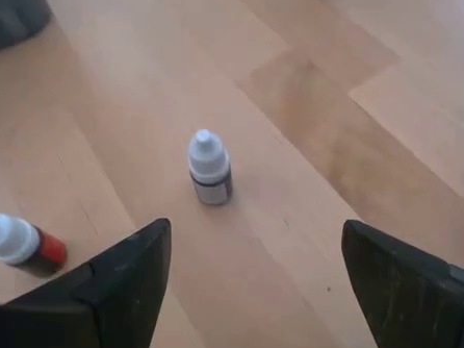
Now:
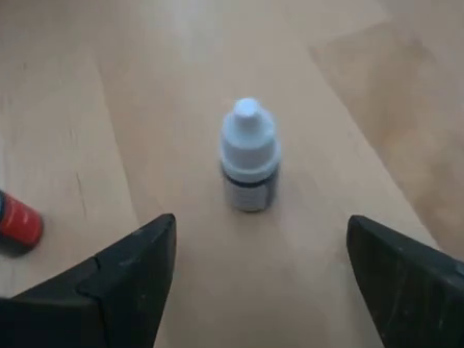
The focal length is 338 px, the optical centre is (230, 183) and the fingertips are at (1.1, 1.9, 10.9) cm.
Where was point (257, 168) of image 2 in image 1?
[216, 172]
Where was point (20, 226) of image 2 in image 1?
[52, 251]
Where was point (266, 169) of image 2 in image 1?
[223, 171]
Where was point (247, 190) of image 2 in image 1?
[212, 188]
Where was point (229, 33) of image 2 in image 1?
[171, 75]
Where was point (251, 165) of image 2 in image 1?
[212, 171]
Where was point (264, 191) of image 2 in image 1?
[224, 187]
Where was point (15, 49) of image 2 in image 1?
out of view
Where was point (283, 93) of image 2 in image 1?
[221, 114]
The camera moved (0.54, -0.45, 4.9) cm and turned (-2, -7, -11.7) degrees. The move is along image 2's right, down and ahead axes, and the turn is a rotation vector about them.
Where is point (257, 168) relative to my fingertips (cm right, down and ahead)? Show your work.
Match in image 1: (216, 172)
Lens distortion: small
With the camera's turn undone = (216, 172) rotated by (2, 7, 11.7) degrees = (261, 162)
Shift in y = 162 - 168 = -6 px, too small to triangulate
Depth ≈ 9.6 cm
Right of the camera = (x - centre x) * depth / focal length = (257 - 230) * 9.6 / 338 = 0.8 cm
Down from the camera = (y - centre y) * depth / focal length = (168 - 183) * 9.6 / 338 = -0.4 cm
Offset = (right, down, depth) - fingertips = (0.8, -0.4, 9.6) - (1.1, 1.9, 10.9) = (-0.3, -2.3, -1.3) cm
Is that point where the fingertips would close? no
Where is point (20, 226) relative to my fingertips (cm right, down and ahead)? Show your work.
Match in image 1: (52, 251)
Lens distortion: small
With the camera's turn undone = (52, 251) rotated by (2, 7, 11.7) degrees = (94, 204)
Shift in x = 94 - 20 = 74 px
Pixels from centre = 94 - 230 = -136 px
Depth = (focal length * move right - pixels from centre * move ahead) / shift = (338 * 0.54 - (-136) * 4.9) / 74 = (182.52 - (-666.4)) / 74 = 848.92 / 74 = 11.5 cm
Right of the camera = (x - centre x) * depth / focal length = (20 - 230) * 11.5 / 338 = -7.1 cm
Down from the camera = (y - centre y) * depth / focal length = (226 - 183) * 11.5 / 338 = 1.5 cm
Offset = (right, down, depth) - fingertips = (-7.1, 1.5, 11.5) - (1.1, 1.9, 10.9) = (-8.2, -0.4, 0.6) cm
Is that point where the fingertips would close? no
